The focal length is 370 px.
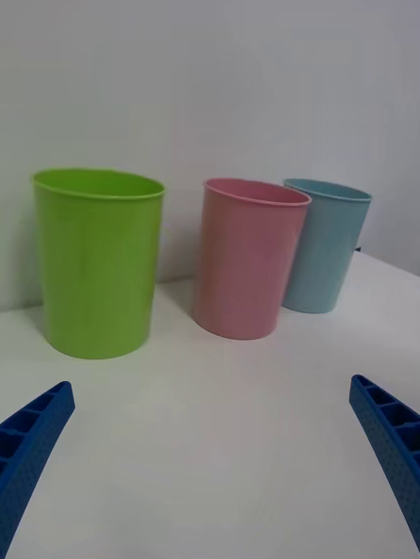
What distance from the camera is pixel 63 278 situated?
452 mm

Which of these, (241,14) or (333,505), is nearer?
(333,505)

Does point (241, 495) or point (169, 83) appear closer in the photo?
point (241, 495)

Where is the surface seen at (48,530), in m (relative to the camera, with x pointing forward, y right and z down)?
(0.291, -0.129, 0.200)

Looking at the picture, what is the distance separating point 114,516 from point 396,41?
101.9 centimetres

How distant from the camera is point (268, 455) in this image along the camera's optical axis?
379 mm

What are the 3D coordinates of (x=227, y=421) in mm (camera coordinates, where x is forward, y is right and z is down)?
(422, 20, 163)

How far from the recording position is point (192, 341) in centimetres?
56.6

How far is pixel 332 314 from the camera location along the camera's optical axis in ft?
2.308

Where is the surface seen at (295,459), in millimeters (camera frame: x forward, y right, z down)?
(377, 88, 187)

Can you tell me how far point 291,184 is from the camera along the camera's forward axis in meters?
0.708

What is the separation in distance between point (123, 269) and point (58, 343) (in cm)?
14.6

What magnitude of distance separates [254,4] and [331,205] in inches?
13.59

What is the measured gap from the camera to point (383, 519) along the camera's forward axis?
320mm

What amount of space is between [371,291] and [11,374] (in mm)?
724

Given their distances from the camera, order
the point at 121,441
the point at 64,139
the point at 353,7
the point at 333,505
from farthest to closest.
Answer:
1. the point at 353,7
2. the point at 64,139
3. the point at 121,441
4. the point at 333,505

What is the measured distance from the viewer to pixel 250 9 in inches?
23.42

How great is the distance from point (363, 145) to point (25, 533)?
3.194 ft

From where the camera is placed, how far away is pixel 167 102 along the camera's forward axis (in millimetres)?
581

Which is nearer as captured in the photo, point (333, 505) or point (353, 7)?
point (333, 505)

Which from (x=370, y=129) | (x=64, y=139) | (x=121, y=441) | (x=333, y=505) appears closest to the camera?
(x=333, y=505)

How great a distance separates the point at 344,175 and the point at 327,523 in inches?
31.51

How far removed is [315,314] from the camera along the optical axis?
696mm
